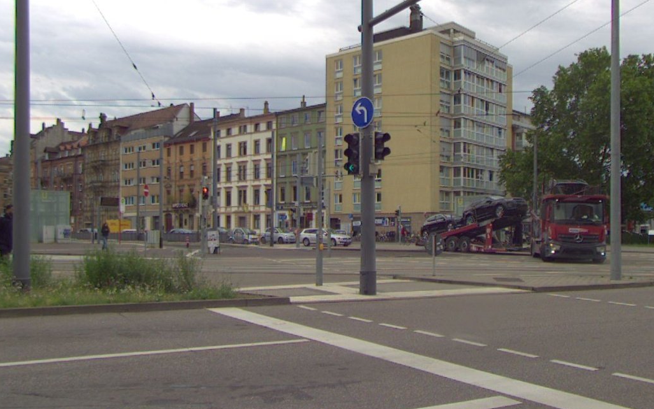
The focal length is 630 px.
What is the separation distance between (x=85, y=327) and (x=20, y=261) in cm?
368

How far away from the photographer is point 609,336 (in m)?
8.23

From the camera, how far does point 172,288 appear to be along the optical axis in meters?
11.7

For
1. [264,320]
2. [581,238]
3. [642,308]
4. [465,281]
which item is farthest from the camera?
[581,238]

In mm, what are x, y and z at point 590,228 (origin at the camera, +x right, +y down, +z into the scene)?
(11426, 1003, 27572)

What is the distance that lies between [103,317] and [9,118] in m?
4.28

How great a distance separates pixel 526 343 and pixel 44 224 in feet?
161

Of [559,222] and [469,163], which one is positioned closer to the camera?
[559,222]

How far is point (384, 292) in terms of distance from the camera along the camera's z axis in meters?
12.1

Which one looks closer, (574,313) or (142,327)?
(142,327)

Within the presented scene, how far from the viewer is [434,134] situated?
71.5 m

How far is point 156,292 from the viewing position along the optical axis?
1061 cm

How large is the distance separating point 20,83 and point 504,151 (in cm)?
6494

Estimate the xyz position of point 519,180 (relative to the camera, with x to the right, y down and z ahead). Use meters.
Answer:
(20.57, -2.41, 68.02)

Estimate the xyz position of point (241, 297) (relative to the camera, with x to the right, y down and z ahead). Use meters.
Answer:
(-1.46, 1.53, 10.59)

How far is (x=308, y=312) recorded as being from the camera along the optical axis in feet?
31.6

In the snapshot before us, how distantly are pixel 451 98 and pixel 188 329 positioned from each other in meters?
69.4

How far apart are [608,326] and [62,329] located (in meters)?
7.38

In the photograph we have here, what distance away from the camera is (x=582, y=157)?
241 ft

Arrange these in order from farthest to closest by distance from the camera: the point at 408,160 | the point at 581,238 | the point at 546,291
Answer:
the point at 408,160
the point at 581,238
the point at 546,291

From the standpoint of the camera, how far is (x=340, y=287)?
13055 mm

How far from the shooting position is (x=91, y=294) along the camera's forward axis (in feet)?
31.8

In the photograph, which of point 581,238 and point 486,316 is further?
point 581,238
